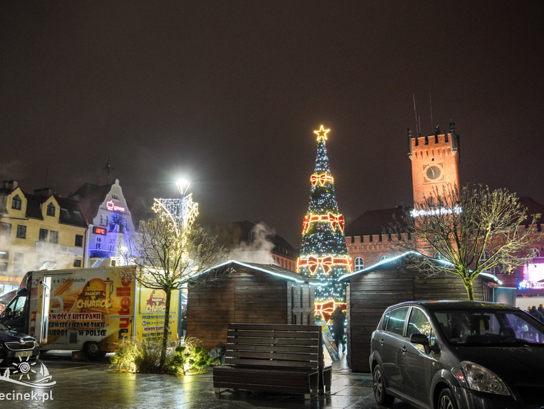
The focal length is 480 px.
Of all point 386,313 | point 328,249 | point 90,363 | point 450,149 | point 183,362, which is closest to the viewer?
point 386,313

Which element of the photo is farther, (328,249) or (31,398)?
(328,249)

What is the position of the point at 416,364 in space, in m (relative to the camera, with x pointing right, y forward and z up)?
(1.99, 6.68, -2.20)

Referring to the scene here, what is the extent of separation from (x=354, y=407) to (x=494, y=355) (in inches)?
121

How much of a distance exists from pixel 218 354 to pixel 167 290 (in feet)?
8.31

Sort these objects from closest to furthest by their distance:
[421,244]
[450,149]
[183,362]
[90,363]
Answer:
[183,362], [90,363], [421,244], [450,149]

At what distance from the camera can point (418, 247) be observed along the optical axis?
143ft

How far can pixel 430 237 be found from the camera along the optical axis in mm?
19953

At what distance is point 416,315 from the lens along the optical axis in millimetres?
7268

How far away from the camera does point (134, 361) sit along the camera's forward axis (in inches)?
506

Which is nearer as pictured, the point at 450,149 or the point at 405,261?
the point at 405,261

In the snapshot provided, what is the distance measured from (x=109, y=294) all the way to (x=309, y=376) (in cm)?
1003

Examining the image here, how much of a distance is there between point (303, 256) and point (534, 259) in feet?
103

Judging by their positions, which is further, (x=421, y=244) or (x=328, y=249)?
(x=421, y=244)

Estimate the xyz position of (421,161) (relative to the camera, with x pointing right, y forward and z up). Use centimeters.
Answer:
(1663, 5404, 484)

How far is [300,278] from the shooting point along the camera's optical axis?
16.0 metres

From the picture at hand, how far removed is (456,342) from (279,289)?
9617mm

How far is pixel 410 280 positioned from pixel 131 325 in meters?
9.03

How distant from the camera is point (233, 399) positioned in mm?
8781

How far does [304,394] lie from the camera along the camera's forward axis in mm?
8882

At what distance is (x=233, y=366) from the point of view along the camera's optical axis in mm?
9359

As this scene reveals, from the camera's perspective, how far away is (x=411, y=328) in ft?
23.9

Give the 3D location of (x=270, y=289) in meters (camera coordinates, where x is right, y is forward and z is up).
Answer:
(-0.06, 15.60, -2.74)
